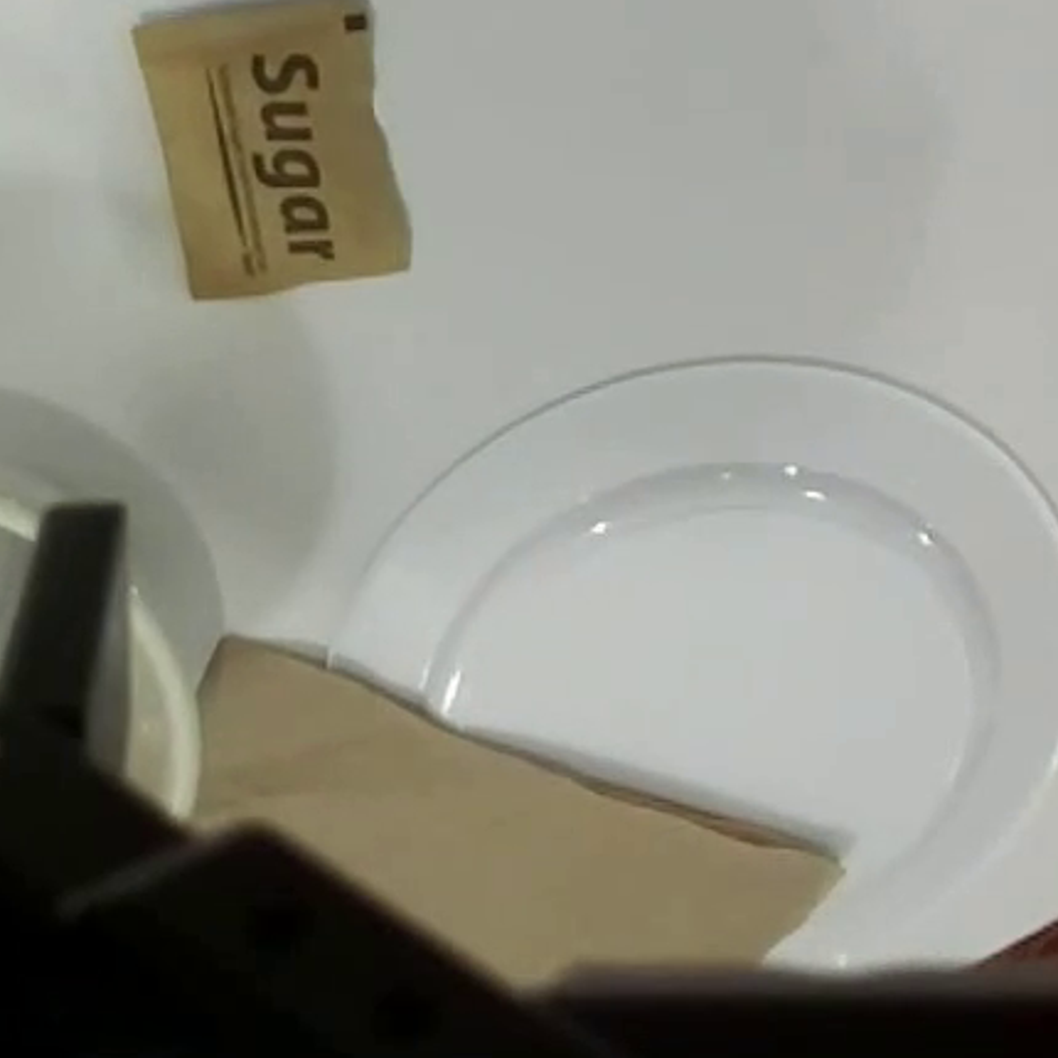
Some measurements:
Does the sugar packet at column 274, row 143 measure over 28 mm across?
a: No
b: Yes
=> b
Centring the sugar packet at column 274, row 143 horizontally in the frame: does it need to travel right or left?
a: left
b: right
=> b
